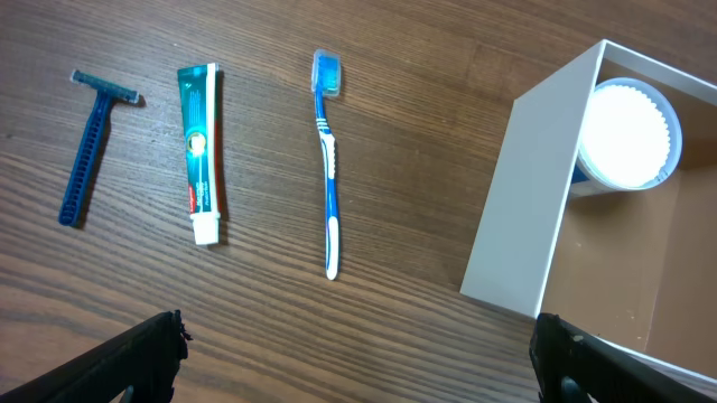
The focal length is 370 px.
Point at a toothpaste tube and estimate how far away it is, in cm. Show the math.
Location: (197, 77)
Edge pixels: (197, 66), (199, 244)
Size in pixels = √((199 − 197)² + (244 − 66)²) = 178 px
Actual size ≈ 14.3 cm
Depth = focal length × actual size / size in pixels = 370 × 14.3 / 178 = 29.7 cm
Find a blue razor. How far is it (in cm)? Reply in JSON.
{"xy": [110, 93], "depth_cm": 28.0}
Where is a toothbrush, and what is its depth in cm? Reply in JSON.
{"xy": [327, 61], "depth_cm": 30.3}
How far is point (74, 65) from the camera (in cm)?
28.6
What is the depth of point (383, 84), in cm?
31.7
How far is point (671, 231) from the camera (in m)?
0.334
